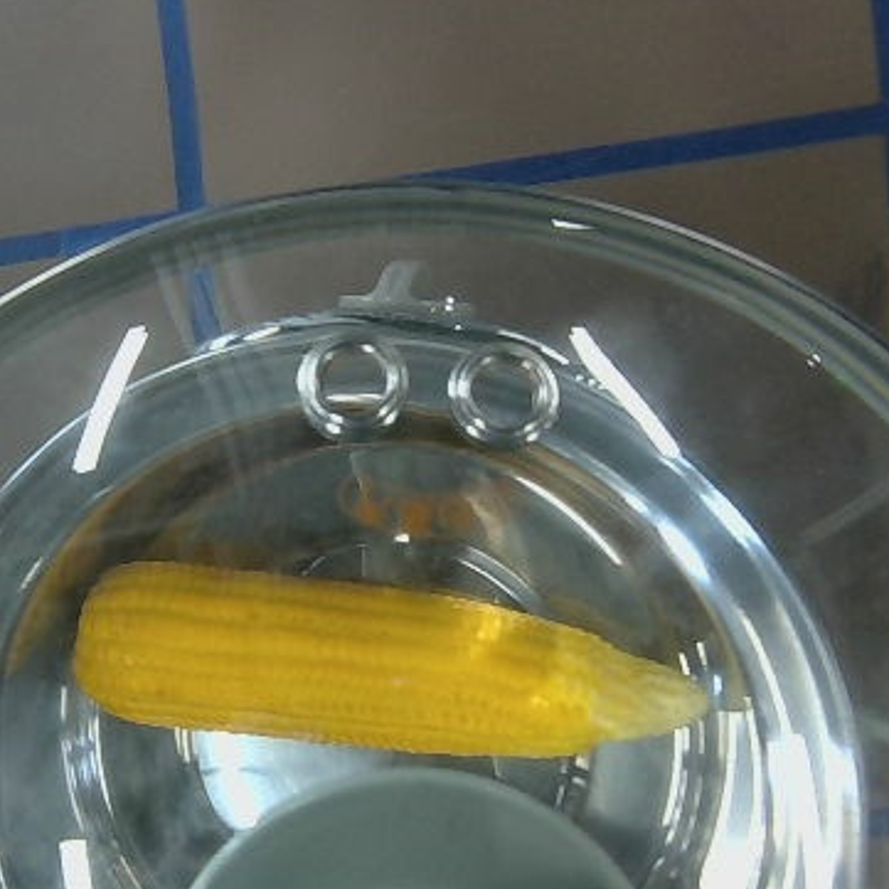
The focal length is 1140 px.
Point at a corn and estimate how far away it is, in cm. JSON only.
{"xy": [183, 646], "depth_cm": 24.3}
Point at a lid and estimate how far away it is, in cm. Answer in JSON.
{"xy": [562, 412], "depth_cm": 22.8}
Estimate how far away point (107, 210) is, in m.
0.419
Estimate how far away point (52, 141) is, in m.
0.421
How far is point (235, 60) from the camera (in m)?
0.409
